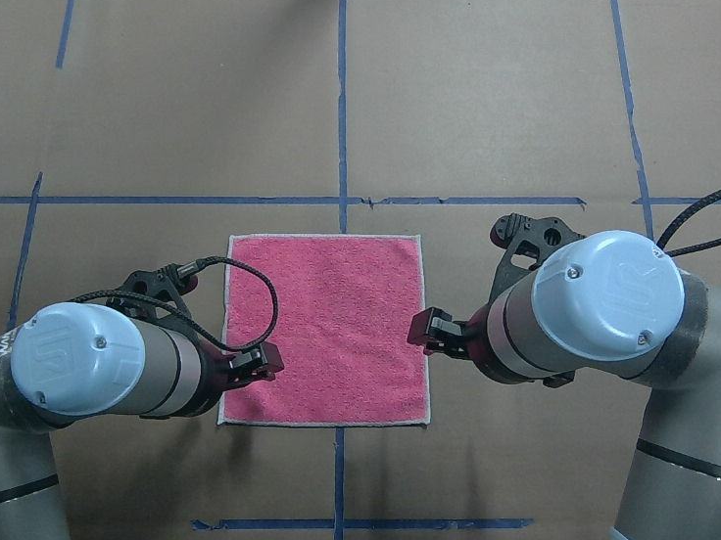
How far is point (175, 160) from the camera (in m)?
0.92
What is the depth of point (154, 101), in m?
0.95
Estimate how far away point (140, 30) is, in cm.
99.1
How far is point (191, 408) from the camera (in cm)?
60.8
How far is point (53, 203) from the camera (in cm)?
89.3
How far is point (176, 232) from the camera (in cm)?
88.5
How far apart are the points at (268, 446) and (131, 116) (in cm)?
48.8
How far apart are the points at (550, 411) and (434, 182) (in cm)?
32.7
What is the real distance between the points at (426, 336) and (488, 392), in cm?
23.2
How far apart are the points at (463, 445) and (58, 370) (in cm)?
48.2
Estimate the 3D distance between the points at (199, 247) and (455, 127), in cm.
38.1
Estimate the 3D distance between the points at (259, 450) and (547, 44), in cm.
69.2
